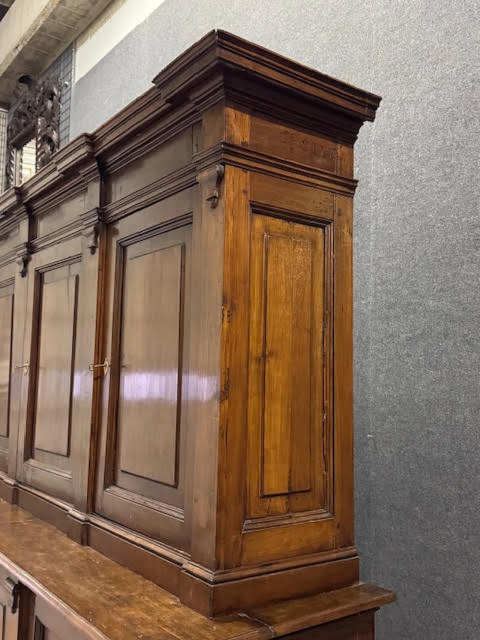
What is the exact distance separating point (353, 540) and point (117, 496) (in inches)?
30.4

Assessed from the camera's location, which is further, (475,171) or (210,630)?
(475,171)

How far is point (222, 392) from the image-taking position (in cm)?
165

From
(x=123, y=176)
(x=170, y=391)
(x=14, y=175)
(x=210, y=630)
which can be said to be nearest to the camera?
(x=210, y=630)

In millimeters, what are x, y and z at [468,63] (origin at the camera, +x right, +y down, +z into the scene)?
(798, -895, 2264)

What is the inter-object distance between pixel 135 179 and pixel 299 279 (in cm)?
73

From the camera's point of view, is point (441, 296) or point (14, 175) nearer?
point (441, 296)

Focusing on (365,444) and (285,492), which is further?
(365,444)

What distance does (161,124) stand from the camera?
6.58 feet

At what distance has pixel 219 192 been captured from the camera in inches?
67.7

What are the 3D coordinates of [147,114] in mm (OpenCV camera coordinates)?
(-290, -643, 2025)

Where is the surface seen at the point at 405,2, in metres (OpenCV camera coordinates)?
(0.64, -1.23, 2.50)

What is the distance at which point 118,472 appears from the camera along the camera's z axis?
2.18 meters

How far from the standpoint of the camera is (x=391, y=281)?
2.49 m

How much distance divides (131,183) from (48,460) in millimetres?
1229

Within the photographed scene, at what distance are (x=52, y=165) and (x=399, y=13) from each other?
4.95 feet

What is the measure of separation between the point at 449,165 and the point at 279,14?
136 centimetres

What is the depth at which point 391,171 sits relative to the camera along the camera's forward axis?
2535 mm

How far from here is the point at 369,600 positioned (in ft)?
5.69

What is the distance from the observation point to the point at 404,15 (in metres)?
2.50

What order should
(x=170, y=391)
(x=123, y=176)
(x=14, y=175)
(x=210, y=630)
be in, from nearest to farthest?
1. (x=210, y=630)
2. (x=170, y=391)
3. (x=123, y=176)
4. (x=14, y=175)

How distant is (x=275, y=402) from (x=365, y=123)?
1.45m

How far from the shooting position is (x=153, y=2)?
4164mm
